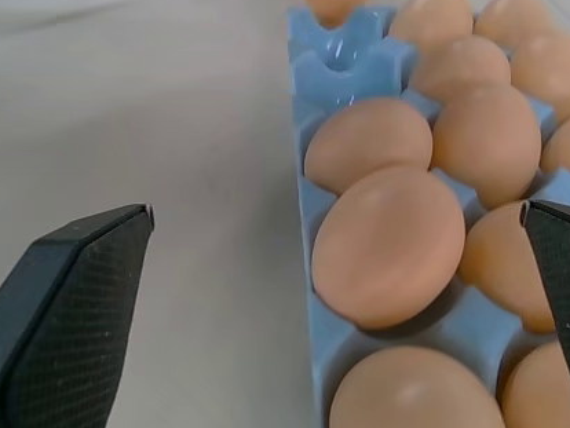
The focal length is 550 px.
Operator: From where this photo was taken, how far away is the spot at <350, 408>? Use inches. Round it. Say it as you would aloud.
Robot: Five inches
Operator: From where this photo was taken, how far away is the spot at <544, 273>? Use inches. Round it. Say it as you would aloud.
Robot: Four inches
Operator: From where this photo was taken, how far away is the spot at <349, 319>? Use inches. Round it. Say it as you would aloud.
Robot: Six inches
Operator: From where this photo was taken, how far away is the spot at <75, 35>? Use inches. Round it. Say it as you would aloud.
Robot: Twelve inches
